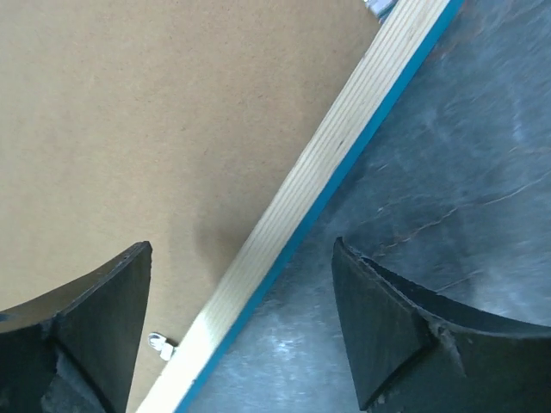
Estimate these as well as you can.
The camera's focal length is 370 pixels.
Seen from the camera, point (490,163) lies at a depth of 138 millimetres.
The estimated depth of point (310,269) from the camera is 160 millimetres.
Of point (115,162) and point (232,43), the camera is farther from point (115,162).
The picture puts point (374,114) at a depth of 149 millimetres.
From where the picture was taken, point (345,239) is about 155 millimetres away.
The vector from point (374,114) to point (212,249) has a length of 94 millimetres.
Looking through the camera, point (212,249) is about 177 millimetres away.
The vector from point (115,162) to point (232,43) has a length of 89 millimetres.
